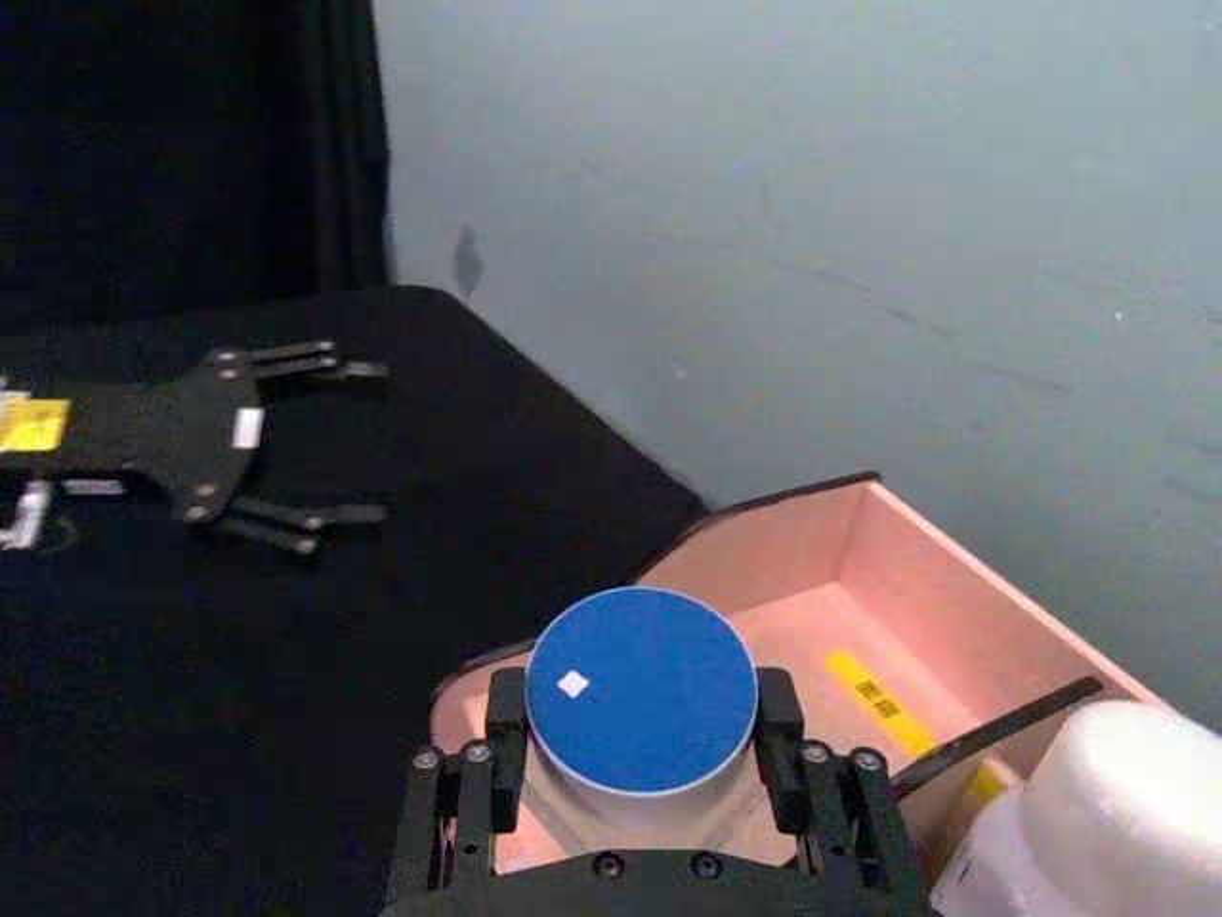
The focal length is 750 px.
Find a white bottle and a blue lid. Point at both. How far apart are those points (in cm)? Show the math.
White bottle: pixel (1110, 831), depth ≈ 13.1 cm
Blue lid: pixel (642, 692), depth ≈ 14.8 cm
Gap in the image plane ≈ 8.4 cm
Depth gap = 14.8 − 13.1 = 1.7 cm
Total distance = √(gap in the image plane² + depth gap²) = √(8.4² + 1.7²) = 8.6 cm
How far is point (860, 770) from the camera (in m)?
0.132
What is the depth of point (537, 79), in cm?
57.5
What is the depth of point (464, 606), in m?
0.423
